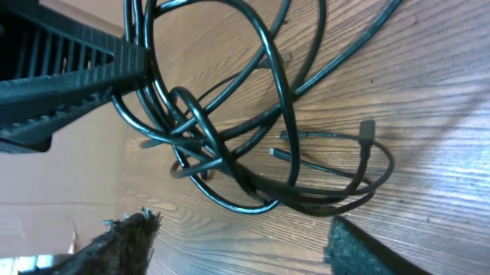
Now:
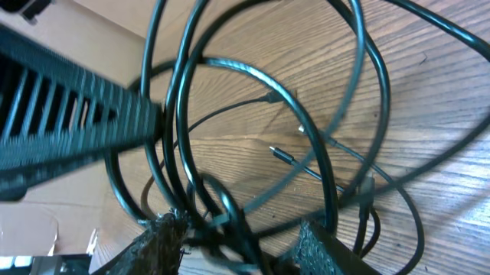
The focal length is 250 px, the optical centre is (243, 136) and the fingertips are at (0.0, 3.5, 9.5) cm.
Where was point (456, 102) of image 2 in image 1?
[449, 59]
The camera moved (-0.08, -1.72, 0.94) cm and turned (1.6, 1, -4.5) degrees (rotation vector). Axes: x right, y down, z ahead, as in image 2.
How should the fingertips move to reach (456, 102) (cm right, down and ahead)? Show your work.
Match in image 1: (449, 59)
Lens distortion: small
Corrected for the turn = (449, 59) rotated by (-1.6, -1, 4.5) degrees = (445, 83)
Parallax in y = 83 - 102 = -19 px
Pixels from centre = 83 - 136 = -53 px
Depth = (focal length * move down - pixels from centre * move ahead) / parallax = (250 * (-1.72) - (-53) * 0.94) / (-19) = (-430 - (-49.82)) / (-19) = -380.18 / (-19) = 20.0 cm
Right of the camera: about 17.3 cm
Down from the camera: about -2.7 cm
From the fingertips = (right, down, depth) - fingertips = (17.3, -2.7, 20.0) - (0.0, 3.5, 9.5) = (17.3, -6.2, 10.5) cm
Between the fingers? no
